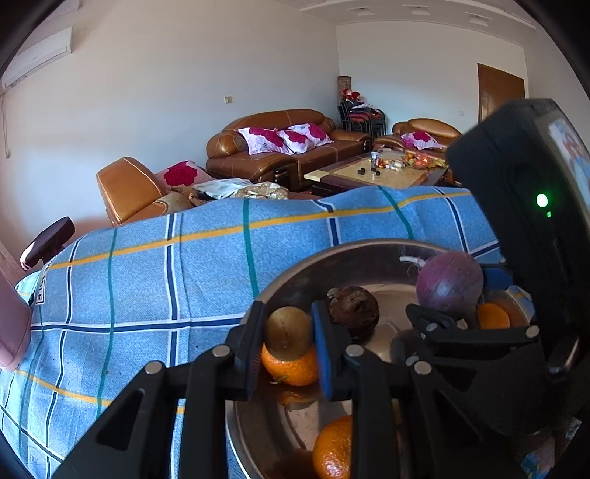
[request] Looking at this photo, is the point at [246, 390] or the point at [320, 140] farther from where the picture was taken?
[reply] Of the pair the point at [246, 390] and the point at [320, 140], the one farther out is the point at [320, 140].
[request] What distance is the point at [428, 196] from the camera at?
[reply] In camera coordinates, the point at [428, 196] has a depth of 8.6 in.
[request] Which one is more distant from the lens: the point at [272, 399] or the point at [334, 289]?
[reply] Checking the point at [272, 399] against the point at [334, 289], the farther from the camera turns out to be the point at [334, 289].
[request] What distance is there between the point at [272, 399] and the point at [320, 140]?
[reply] Measured point to point, the point at [272, 399] and the point at [320, 140] are 112.5 in apart.
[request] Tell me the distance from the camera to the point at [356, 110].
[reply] The estimated depth of the point at [356, 110] from the camera is 119.9 in.
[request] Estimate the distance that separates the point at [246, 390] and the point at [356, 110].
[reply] As the crow flies, the point at [246, 390] to the point at [356, 110] is 156.1 in.
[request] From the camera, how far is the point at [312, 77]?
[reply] The point at [312, 77] lies at roughly 111.5 in from the camera.
